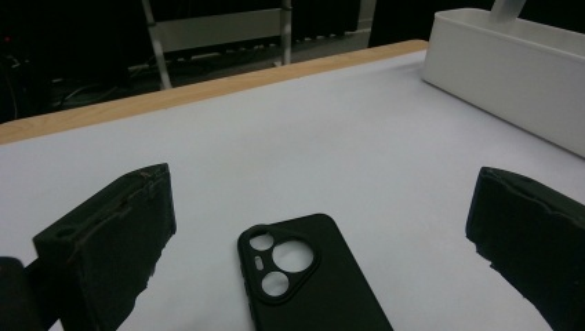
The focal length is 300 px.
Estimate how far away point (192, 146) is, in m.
0.315
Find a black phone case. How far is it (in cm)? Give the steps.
Location: (313, 279)
Edge pixels: (245, 293), (361, 270)
Apparent span = √((361 − 245)² + (293 − 270)²) = 118 px
Real span ≈ 7.6 cm
Depth = focal length × real span / apparent span = 300 × 7.6 / 118 = 19.3 cm
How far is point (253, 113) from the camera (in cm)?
37.0
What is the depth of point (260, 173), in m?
0.286
